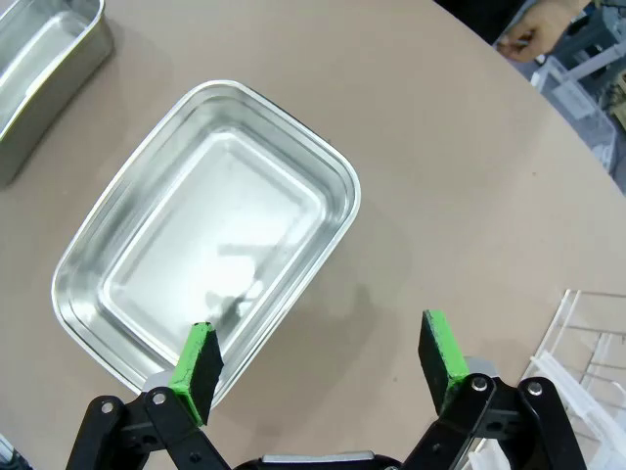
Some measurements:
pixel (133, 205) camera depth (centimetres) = 23.7
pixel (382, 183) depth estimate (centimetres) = 26.5
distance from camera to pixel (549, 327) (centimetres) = 27.7
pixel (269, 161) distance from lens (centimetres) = 25.5
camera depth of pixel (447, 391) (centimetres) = 9.7
